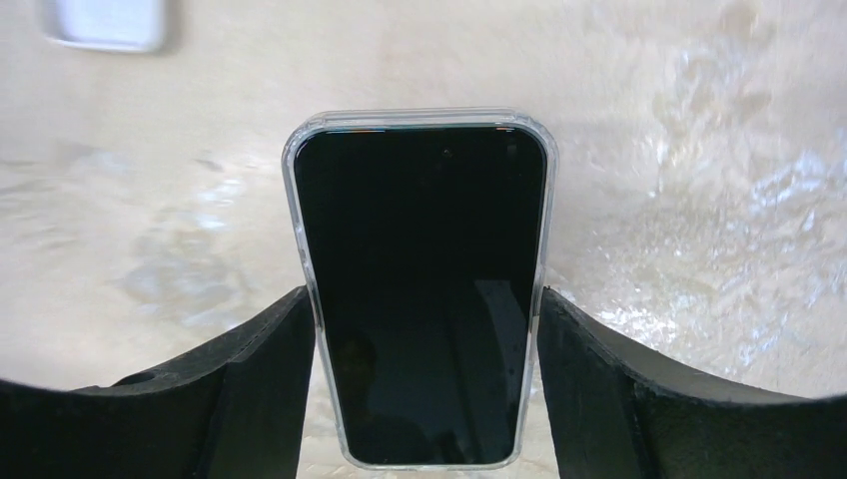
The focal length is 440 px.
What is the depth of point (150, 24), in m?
0.235
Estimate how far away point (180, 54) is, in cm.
23.6
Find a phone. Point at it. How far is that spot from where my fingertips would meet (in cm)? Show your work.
Where the fingertips would meet: pixel (425, 322), depth ≈ 14.8 cm
Phone: pixel (419, 189), depth ≈ 12.0 cm
Ahead = object depth − fingertip depth = 12.0 − 14.8 = -2.8 cm
Right of the fingertips ≈ -0.2 cm
Down from the fingertips ≈ -4.2 cm
Total distance = √(ahead² + right² + down²) = √((-2.8)² + (-0.2)² + (-4.2)²) = 5.1 cm
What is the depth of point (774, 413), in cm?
4.5
